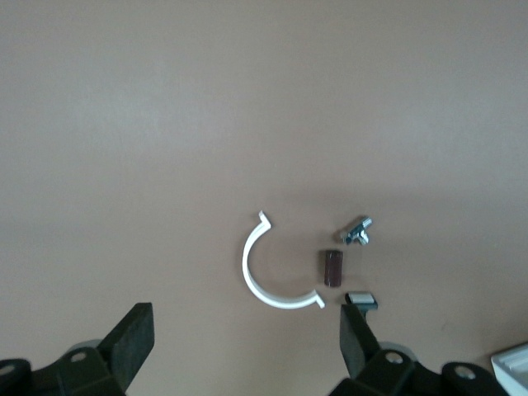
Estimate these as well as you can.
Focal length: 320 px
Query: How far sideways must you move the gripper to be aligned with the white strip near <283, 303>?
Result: right: 1.5in
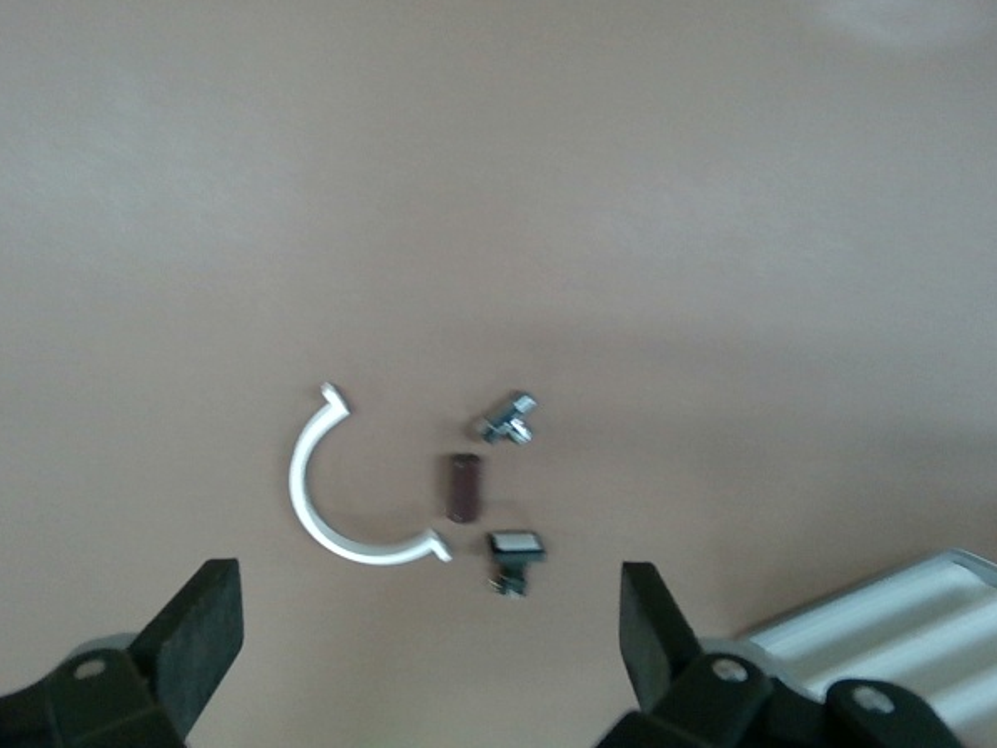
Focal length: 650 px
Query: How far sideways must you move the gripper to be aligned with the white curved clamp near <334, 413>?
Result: left: 4.5in
